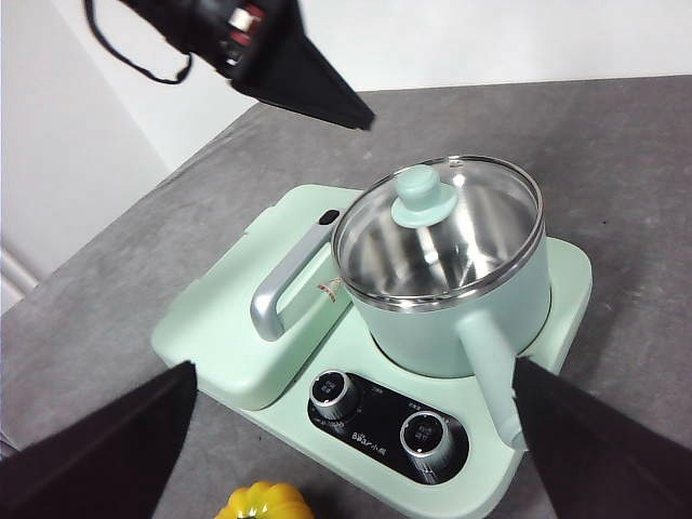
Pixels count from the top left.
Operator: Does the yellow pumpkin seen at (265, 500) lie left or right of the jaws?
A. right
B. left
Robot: B. left
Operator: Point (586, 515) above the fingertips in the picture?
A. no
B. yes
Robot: A. no
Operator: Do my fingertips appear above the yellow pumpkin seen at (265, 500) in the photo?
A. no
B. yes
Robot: B. yes
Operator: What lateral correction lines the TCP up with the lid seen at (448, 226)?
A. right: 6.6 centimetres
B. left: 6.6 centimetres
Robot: A. right: 6.6 centimetres
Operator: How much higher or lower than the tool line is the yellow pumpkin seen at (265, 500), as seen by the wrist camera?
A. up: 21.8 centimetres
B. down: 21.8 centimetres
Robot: B. down: 21.8 centimetres
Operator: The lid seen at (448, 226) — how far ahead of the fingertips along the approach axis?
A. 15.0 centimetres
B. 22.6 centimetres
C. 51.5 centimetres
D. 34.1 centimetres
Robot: B. 22.6 centimetres
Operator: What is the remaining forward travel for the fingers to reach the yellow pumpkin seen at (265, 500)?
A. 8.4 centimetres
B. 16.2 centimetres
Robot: B. 16.2 centimetres
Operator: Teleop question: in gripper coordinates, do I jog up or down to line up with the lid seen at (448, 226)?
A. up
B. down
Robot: B. down
